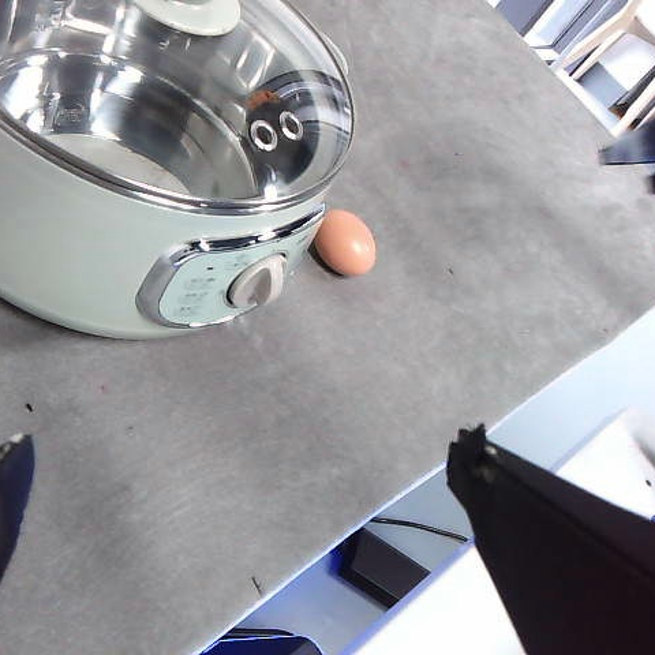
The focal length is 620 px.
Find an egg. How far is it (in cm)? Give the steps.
Location: (345, 242)
Opposite edges: (334, 271), (360, 218)
Size in pixels = √((360 − 334)² + (271 − 218)²) = 59 px
Real size ≈ 4.8 cm
Depth = focal length × real size / size in pixels = 620 × 4.8 / 59 = 50.4 cm
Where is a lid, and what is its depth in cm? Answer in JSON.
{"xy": [146, 96], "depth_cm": 44.0}
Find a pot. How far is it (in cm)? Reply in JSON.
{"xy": [57, 246], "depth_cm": 29.8}
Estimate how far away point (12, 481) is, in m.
0.118
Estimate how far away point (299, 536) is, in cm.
36.6
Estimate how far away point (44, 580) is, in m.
0.301
